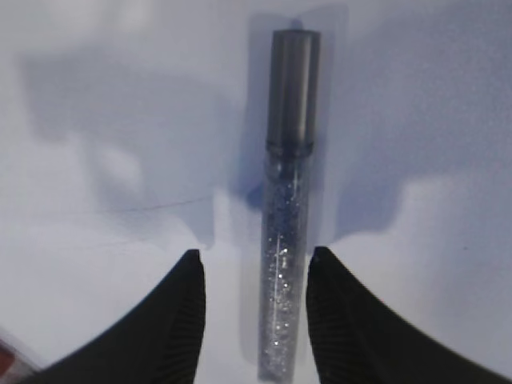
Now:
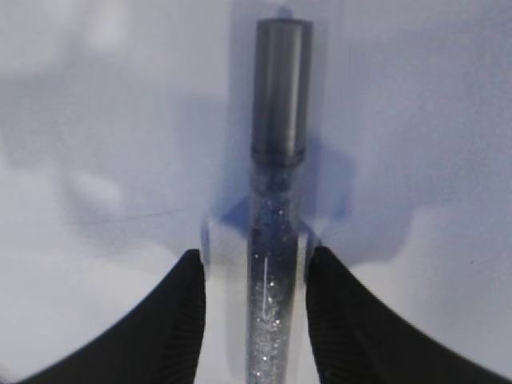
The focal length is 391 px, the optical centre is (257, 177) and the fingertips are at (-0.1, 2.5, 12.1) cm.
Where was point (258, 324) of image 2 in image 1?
[270, 304]
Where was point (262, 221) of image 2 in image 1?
[276, 206]
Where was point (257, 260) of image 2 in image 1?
[270, 243]
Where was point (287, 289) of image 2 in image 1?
[297, 270]
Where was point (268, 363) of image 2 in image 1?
[279, 342]
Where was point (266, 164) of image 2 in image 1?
[279, 155]
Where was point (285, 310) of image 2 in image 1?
[295, 291]
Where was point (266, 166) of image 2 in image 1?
[279, 157]
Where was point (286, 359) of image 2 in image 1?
[296, 339]
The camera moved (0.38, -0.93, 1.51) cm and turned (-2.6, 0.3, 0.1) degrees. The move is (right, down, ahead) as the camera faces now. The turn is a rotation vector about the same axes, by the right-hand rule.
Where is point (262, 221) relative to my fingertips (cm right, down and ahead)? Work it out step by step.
In image 1: (276, 206)
Lens distortion: small
Corrected for the turn = (276, 206) rotated by (2.6, -0.3, -0.1) degrees = (274, 188)
Shift in y = 188 - 221 = -33 px
Pixels from centre = 188 - 177 = 11 px
Depth = (focal length * move down - pixels from centre * move ahead) / shift = (391 * (-0.93) - 11 * 1.51) / (-33) = (-363.63 - 16.61) / (-33) = -380.24 / (-33) = 11.5 cm
Right of the camera = (x - centre x) * depth / focal length = (262 - 257) * 11.5 / 391 = 0.1 cm
Down from the camera = (y - centre y) * depth / focal length = (221 - 177) * 11.5 / 391 = 1.3 cm
Offset = (right, down, depth) - fingertips = (0.1, 1.3, 11.5) - (-0.1, 2.5, 12.1) = (0.2, -1.2, -0.6) cm
Is that point where the fingertips would close? maybe
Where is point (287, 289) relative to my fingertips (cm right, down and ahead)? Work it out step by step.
In image 1: (297, 270)
Lens distortion: small
Corrected for the turn = (297, 270) rotated by (2.6, -0.3, -0.1) degrees = (295, 251)
Shift in y = 251 - 289 = -38 px
Pixels from centre = 251 - 177 = 74 px
Depth = (focal length * move down - pixels from centre * move ahead) / shift = (391 * (-0.93) - 74 * 1.51) / (-38) = (-363.63 - 111.74) / (-38) = -475.37 / (-38) = 12.5 cm
Right of the camera = (x - centre x) * depth / focal length = (287 - 257) * 12.5 / 391 = 1.0 cm
Down from the camera = (y - centre y) * depth / focal length = (289 - 177) * 12.5 / 391 = 3.6 cm
Offset = (right, down, depth) - fingertips = (1.0, 3.6, 12.5) - (-0.1, 2.5, 12.1) = (1.1, 1.1, 0.4) cm
Is that point where the fingertips would close? maybe
